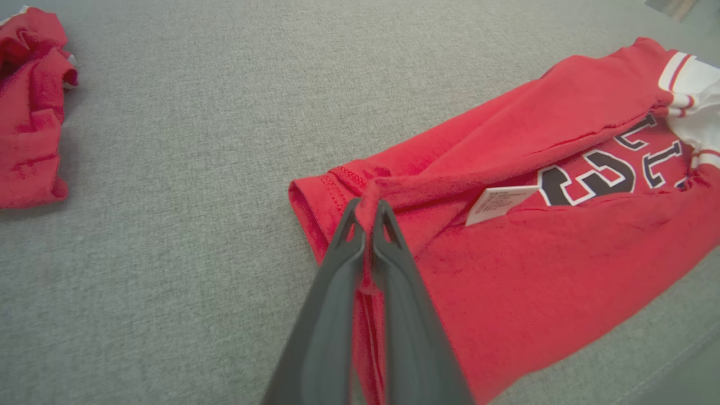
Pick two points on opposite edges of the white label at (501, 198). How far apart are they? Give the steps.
Real size ≈ 3.5 cm
Opposite edges: (470, 209), (538, 187)
Size in the image = √((538 - 470)² + (209 - 187)²) = 71 px
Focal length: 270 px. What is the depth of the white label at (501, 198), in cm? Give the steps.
Distance from the camera = focal length × real size / size in the image = 270 × 3.5 / 71 = 13.3 cm
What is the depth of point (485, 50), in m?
0.25
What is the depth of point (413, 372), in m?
0.05
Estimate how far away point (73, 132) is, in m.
0.16
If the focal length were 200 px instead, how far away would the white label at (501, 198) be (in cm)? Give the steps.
Distance from the camera = focal length × real size / size in the image = 200 × 3.5 / 71 = 9.9 cm
